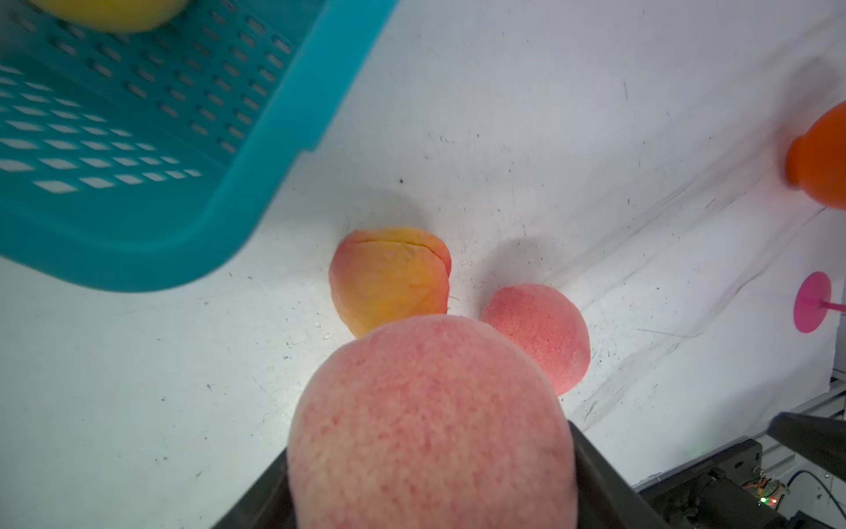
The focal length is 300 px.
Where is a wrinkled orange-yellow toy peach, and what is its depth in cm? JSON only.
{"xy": [392, 265], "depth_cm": 14.7}
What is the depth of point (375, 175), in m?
0.20
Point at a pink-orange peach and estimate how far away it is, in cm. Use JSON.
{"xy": [456, 452], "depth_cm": 5.8}
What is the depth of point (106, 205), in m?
0.09
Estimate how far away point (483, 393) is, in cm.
6.6
